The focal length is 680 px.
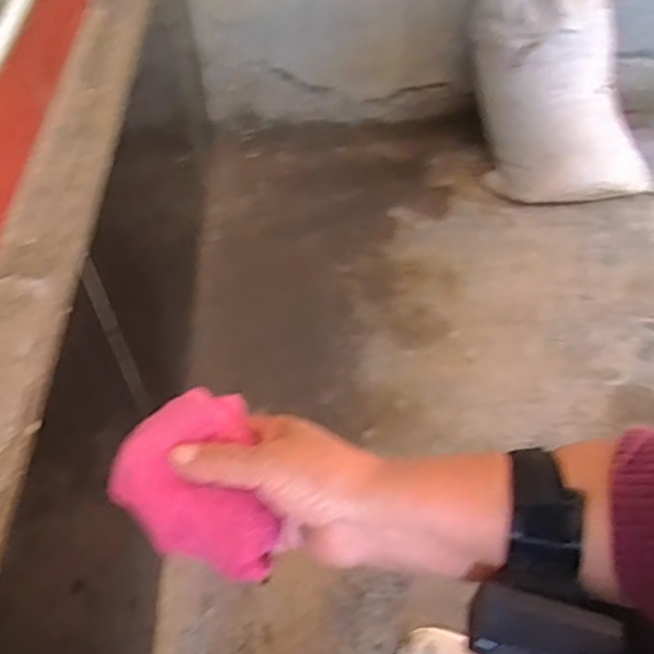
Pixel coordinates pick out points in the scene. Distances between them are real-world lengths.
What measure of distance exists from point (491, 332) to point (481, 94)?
0.49m

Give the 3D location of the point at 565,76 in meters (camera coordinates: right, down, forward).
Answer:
(0.393, -0.414, 1.144)

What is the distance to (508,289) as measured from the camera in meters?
1.12

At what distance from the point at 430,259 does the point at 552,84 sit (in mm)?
355

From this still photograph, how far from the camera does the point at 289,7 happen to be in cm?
120.0

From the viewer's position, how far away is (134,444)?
393 millimetres

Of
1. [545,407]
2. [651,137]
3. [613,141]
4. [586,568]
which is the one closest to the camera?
[586,568]

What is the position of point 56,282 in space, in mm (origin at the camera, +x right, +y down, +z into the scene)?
(-223, -36, 555)

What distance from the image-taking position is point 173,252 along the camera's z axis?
112.5 cm

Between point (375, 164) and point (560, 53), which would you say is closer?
point (560, 53)

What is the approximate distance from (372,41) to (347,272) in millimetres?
451

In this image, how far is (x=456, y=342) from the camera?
1.04 m

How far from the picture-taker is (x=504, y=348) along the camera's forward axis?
104.0 cm

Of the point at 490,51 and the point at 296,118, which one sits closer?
the point at 490,51

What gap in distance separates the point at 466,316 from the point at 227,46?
2.141ft

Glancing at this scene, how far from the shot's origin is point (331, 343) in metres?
1.06

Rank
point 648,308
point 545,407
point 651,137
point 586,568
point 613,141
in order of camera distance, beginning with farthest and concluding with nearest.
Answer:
point 651,137, point 613,141, point 648,308, point 545,407, point 586,568

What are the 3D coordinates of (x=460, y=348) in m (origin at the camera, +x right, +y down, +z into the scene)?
(0.202, 0.032, 1.038)

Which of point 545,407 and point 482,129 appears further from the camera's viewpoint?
point 482,129

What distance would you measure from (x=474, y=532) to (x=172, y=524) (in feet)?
0.54

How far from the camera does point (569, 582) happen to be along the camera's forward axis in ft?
1.11

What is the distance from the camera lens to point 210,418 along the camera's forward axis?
1.336 feet

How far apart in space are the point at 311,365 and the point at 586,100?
639 mm
